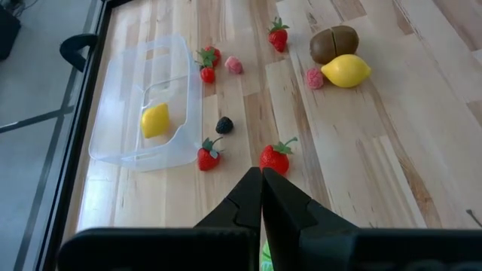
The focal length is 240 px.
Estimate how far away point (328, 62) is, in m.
0.344
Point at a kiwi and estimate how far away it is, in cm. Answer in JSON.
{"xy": [335, 41], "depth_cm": 32.7}
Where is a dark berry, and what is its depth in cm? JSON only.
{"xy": [224, 126], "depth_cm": 35.0}
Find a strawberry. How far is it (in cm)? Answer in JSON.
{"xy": [208, 154], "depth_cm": 33.6}
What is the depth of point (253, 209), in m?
0.066
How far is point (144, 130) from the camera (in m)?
0.381
